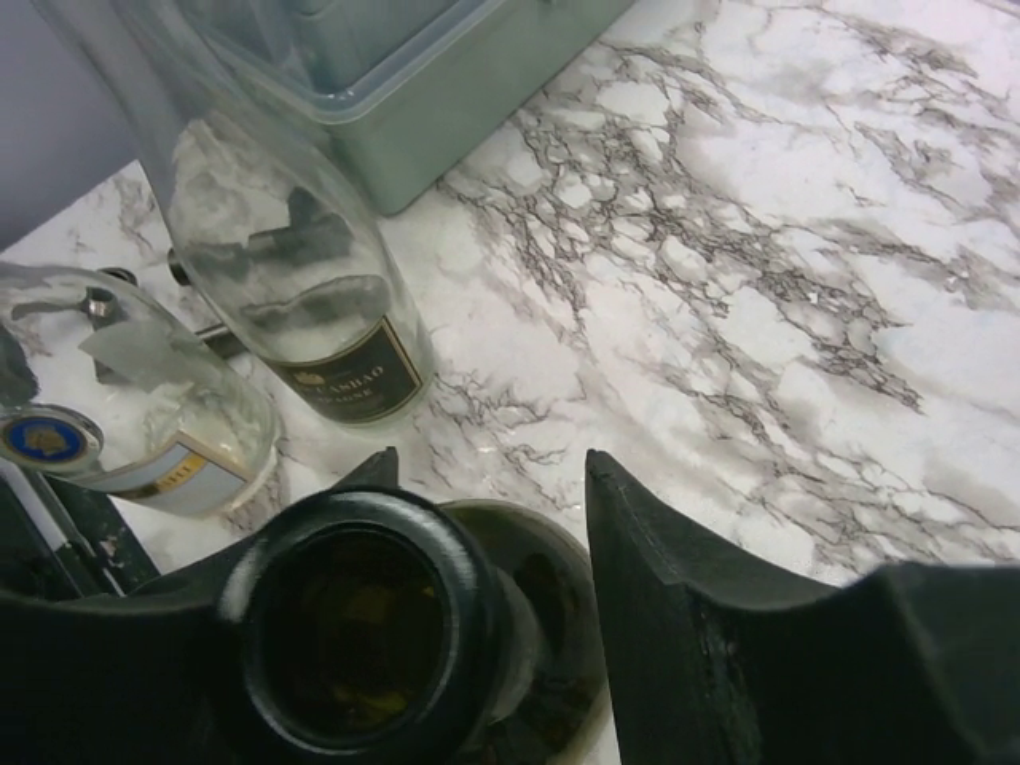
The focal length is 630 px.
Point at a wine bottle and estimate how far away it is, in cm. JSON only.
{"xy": [118, 405], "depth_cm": 26.3}
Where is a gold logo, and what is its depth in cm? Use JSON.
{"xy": [43, 439], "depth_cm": 24.5}
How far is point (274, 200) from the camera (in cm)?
23.2
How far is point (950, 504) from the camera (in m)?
0.334
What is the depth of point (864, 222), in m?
0.409
